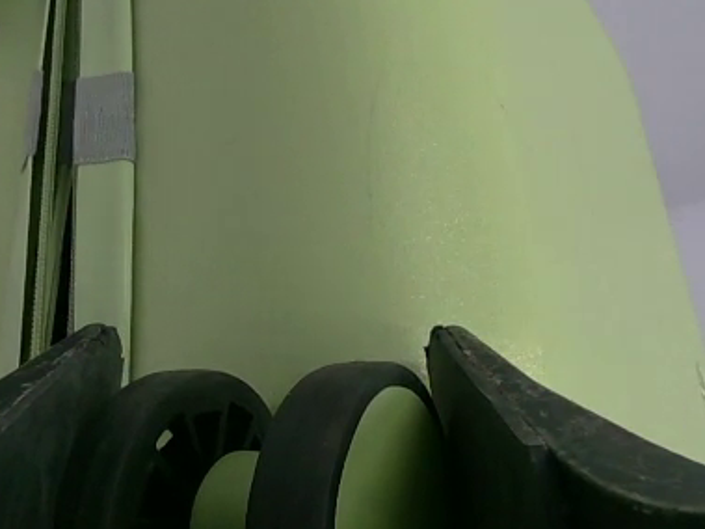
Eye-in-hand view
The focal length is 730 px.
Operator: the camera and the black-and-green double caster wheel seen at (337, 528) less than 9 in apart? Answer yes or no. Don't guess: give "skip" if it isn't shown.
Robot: yes
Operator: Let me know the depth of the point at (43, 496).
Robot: 3.9 in
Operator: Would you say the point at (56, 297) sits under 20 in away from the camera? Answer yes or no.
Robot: yes
